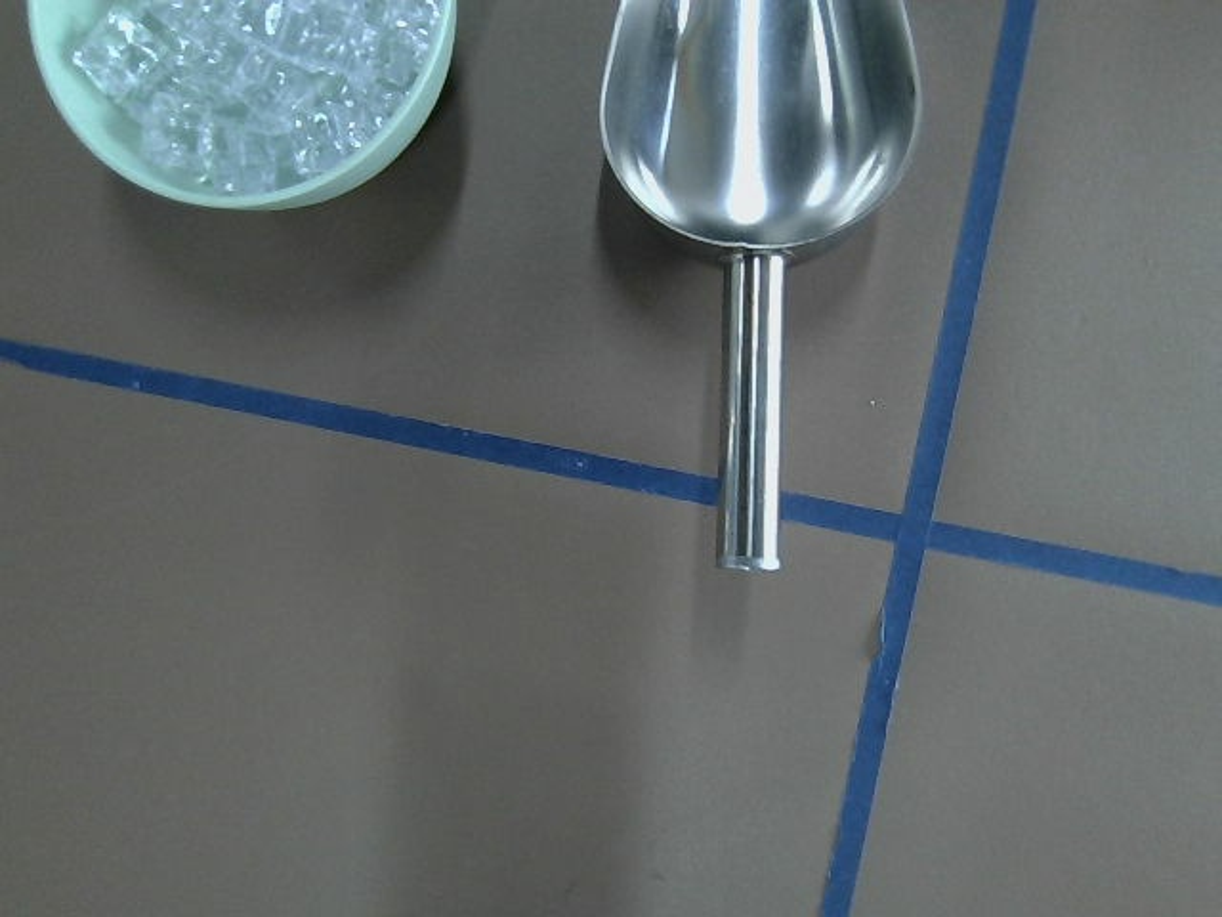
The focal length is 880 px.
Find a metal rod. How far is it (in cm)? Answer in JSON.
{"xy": [749, 511], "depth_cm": 25.6}
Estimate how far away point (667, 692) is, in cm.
31.2
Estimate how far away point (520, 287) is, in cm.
31.6
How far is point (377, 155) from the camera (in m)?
0.27
